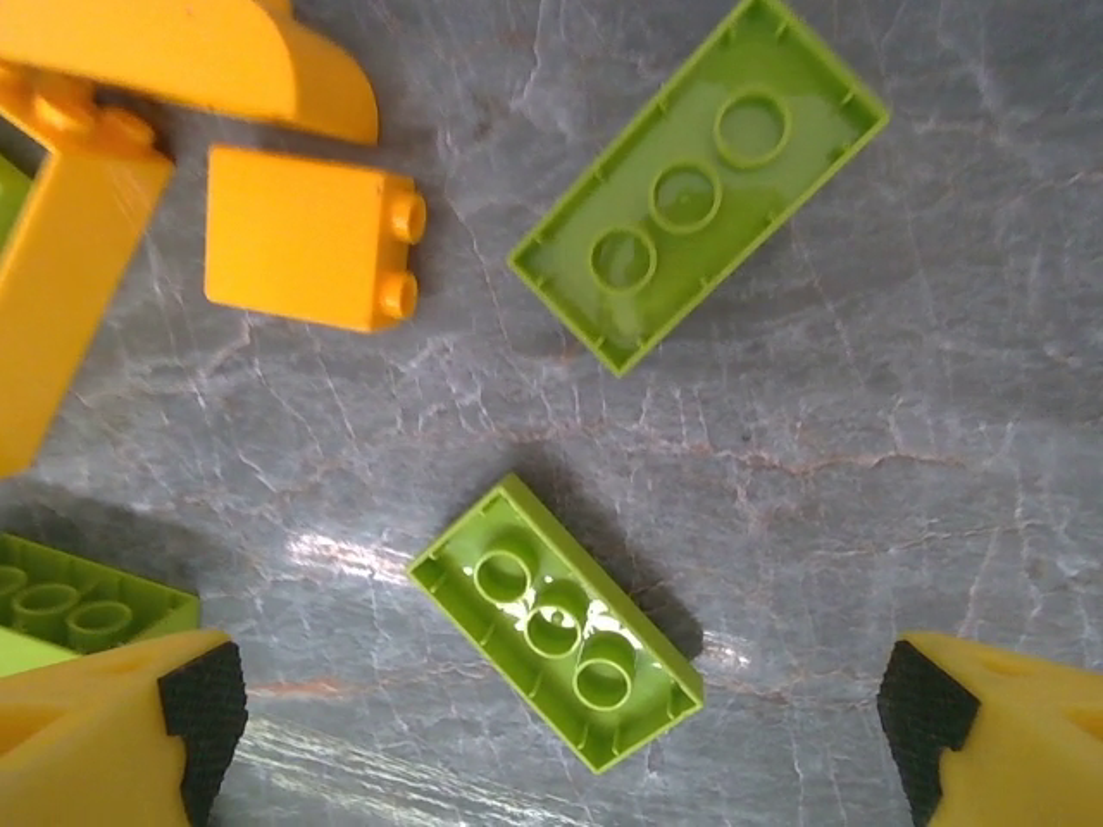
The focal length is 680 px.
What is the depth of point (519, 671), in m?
0.153
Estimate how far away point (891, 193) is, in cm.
12.5
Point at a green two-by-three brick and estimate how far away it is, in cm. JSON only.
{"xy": [66, 607], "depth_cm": 16.6}
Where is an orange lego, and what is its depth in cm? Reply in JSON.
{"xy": [307, 236], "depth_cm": 13.4}
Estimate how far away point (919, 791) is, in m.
0.084
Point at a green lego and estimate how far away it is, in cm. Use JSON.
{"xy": [764, 112], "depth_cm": 11.9}
